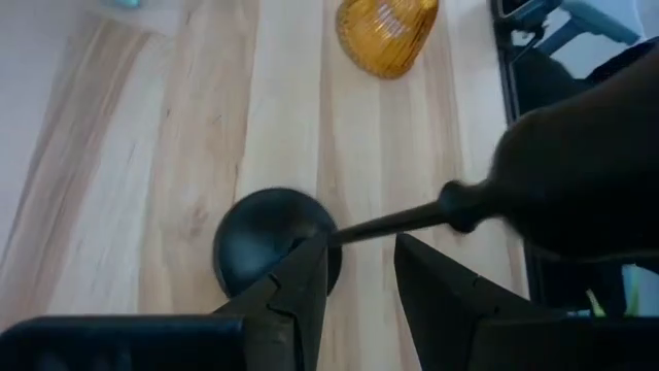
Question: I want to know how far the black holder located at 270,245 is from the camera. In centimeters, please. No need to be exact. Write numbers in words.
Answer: sixteen centimetres

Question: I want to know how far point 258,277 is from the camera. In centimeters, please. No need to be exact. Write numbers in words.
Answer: sixteen centimetres

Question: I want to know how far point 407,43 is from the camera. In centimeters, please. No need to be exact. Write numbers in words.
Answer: twenty-two centimetres

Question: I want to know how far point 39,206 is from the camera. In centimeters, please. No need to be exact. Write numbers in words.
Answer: fourteen centimetres

